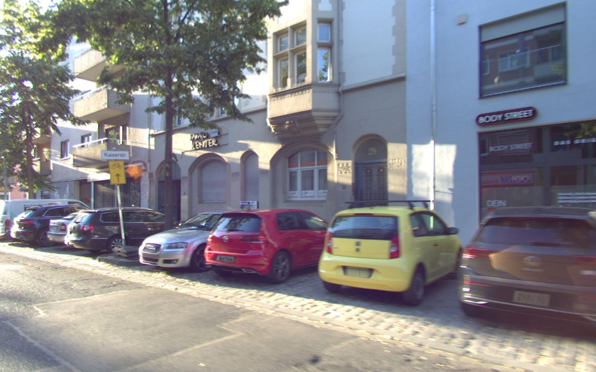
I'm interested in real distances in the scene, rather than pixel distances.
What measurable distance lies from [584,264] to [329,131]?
33.1 ft

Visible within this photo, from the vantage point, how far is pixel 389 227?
5932mm

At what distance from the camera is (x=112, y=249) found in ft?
37.0

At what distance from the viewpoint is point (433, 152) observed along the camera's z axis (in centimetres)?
1150

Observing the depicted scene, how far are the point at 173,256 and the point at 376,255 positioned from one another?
4.56 metres

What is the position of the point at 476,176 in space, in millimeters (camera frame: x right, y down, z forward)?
(4899, -253, 10844)

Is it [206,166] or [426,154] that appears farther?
[206,166]

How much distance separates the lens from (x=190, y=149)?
1847 centimetres

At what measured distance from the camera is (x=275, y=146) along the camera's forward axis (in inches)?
597

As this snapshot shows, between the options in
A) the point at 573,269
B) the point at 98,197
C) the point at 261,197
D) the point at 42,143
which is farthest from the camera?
the point at 42,143

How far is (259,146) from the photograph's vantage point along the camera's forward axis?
1572 centimetres

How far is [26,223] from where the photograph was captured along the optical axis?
13.8 metres

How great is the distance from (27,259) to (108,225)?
298 cm

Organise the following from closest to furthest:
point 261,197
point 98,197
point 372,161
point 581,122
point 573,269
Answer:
point 573,269
point 581,122
point 372,161
point 261,197
point 98,197

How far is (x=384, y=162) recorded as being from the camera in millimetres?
12618

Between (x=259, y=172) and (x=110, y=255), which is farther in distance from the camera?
(x=259, y=172)

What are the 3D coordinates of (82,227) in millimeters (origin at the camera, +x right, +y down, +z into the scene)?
(-6511, 1209, 10892)

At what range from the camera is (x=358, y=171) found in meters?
13.1

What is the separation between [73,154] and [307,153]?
2067cm

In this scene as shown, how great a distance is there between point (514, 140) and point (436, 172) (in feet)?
6.72

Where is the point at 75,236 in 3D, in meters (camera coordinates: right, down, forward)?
(-6.84, 1.49, 11.06)

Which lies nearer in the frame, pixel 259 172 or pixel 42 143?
pixel 259 172

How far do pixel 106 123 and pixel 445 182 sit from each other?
2133 centimetres
